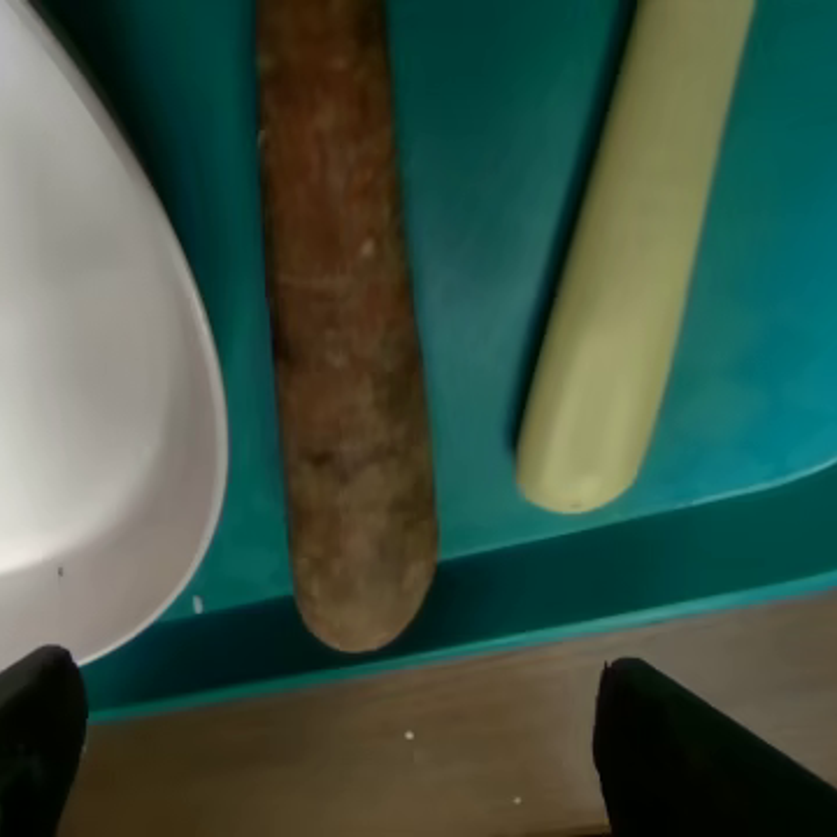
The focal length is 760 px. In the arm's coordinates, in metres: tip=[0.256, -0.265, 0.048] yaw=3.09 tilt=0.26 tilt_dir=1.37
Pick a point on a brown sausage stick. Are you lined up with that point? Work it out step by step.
Brown sausage stick: at (352, 403)
Spot straight below the gripper: (342, 524)
Gap right in the image ≈ 0.001 m
Gap up in the image ≈ 0.022 m
Image right, in the arm's axes = (cos(yaw), sin(yaw)) = (cos(3.09), sin(3.09)) = (-0.999, 0.052)
Image up, in the arm's axes = (-sin(yaw), cos(yaw)) = (-0.052, -0.999)
Move = gap right · image right + gap up · image up = 0.001 · (-0.999, 0.052) + 0.022 · (-0.052, -0.999) = (-0.002, -0.022) m
New position = tip + move = (0.256, -0.265) + (-0.002, -0.022) = (0.254, -0.287) m
Distance to move = √((-0.002)² + (-0.022)²) = 0.022 m
Lined up (within 0.02 m)? 0.022 ≥ 0.02, so no
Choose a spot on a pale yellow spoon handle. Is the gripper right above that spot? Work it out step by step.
Pale yellow spoon handle: at (631, 256)
Spot straight below the gripper: (342, 524)
Gap right in the image ≈ 0.039 m
Gap up in the image ≈ 0.037 m
Image right, in the arm's axes = (cos(yaw), sin(yaw)) = (cos(3.09), sin(3.09)) = (-0.999, 0.052)
Image up, in the arm's axes = (-sin(yaw), cos(yaw)) = (-0.052, -0.999)
Move = gap right · image right + gap up · image up = 0.039 · (-0.999, 0.052) + 0.037 · (-0.052, -0.999) = (-0.041, -0.035) m
New position = tip + move = (0.256, -0.265) + (-0.041, -0.035) = (0.215, -0.300) m
Distance to move = √((-0.041)² + (-0.035)²) = 0.054 m
Lined up (within 0.02 m)? 0.054 ≥ 0.02, so no
